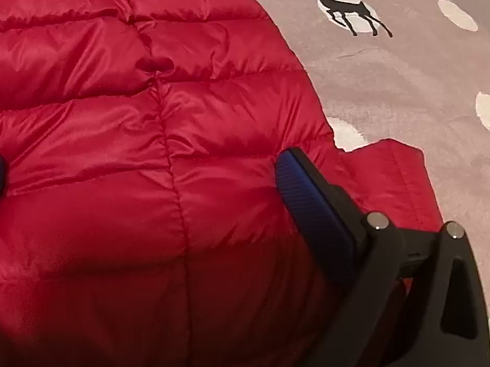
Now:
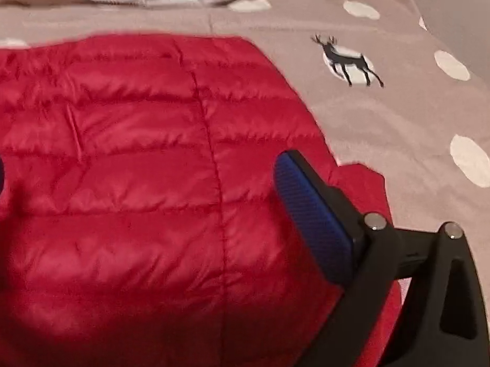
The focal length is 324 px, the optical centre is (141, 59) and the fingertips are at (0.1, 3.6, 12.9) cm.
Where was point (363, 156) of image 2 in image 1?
[386, 123]
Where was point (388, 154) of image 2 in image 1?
[414, 118]
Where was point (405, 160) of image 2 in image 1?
[432, 124]
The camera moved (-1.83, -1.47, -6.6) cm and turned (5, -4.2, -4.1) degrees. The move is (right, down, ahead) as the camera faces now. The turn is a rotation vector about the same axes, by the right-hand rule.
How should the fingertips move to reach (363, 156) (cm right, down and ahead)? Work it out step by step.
Match in image 1: (386, 123)
Lens distortion: large, but it mostly cancels out here
Without the rotation = (386, 123) rotated by (-5, 4.2, 4.1) degrees = (426, 178)
Shift in x = 426 - 363 = 63 px
Pixels from centre = 426 - 141 = 285 px
Depth = (focal length × move right - pixels from centre × move ahead) / shift = (324 × (-1.83) - 285 × (-6.6)) / 63 = (-592.92 - (-1881)) / 63 = 1288.08 / 63 = 20.4 cm
Right of the camera ≈ 17.7 cm
Down from the camera ≈ 7.8 cm
Offset = (right, down, depth) - fingertips = (17.7, 7.8, 20.4) - (0.1, 3.6, 12.9) = (17.6, 4.2, 7.5) cm
Is that point where the fingertips would close? no
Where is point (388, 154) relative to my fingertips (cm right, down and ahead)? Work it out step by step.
Match in image 1: (414, 118)
Lens distortion: large, but it mostly cancels out here
Without the rotation = (414, 118) rotated by (-5, 4.2, 4.1) degrees = (458, 175)
Shift in x = 458 - 388 = 70 px
Pixels from centre = 458 - 141 = 317 px
Depth = (focal length × move right - pixels from centre × move ahead) / shift = (324 × (-1.83) - 317 × (-6.6)) / 70 = (-592.92 - (-2092.2)) / 70 = 1499.28 / 70 = 21.4 cm
Right of the camera ≈ 21.8 cm
Down from the camera ≈ 8.4 cm
Offset = (right, down, depth) - fingertips = (21.8, 8.4, 21.4) - (0.1, 3.6, 12.9) = (21.7, 4.8, 8.5) cm
Is that point where the fingertips would close? no
